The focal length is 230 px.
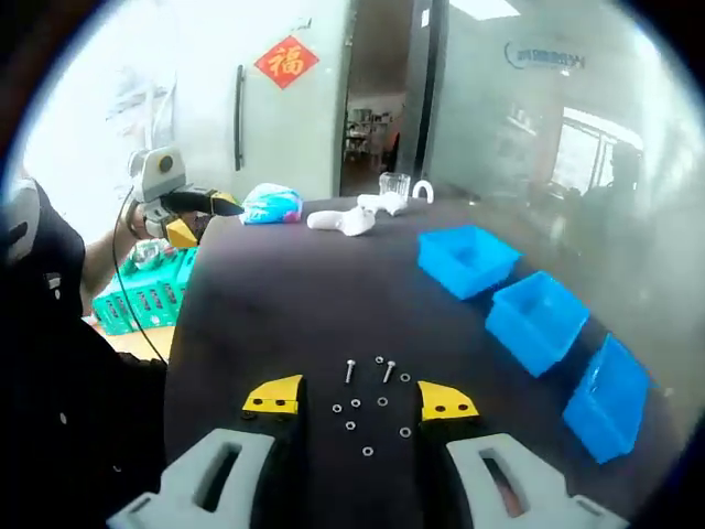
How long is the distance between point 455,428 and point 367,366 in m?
0.166

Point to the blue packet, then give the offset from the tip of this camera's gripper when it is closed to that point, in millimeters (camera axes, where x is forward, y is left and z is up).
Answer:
(271, 203), offset (330, 213, 202)

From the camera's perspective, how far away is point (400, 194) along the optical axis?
619 mm

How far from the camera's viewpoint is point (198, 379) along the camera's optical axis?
0.174 metres

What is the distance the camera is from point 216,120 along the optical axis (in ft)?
3.534

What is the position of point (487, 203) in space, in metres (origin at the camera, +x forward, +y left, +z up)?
(0.572, -0.342, 0.192)

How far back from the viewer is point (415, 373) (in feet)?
0.719

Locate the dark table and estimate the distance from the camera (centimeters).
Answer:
(255, 319), 25.7 centimeters

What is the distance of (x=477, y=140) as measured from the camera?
534 mm

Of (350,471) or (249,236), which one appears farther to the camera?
(249,236)

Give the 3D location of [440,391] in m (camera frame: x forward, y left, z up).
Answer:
(0.089, -0.033, -0.053)

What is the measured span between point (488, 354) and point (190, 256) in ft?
4.667

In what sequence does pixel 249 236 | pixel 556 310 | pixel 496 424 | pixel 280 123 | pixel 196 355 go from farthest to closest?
pixel 280 123
pixel 249 236
pixel 556 310
pixel 196 355
pixel 496 424

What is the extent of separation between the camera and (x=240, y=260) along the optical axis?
354 mm

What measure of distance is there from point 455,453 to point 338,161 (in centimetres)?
173.7

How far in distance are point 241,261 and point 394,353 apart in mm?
284

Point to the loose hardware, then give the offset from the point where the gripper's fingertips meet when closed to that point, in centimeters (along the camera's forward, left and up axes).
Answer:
[355,402], offset (6.0, 2.1, -6.3)

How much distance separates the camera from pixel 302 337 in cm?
24.4

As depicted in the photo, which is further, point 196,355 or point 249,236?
point 249,236

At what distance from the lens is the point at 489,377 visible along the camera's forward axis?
21.3 centimetres
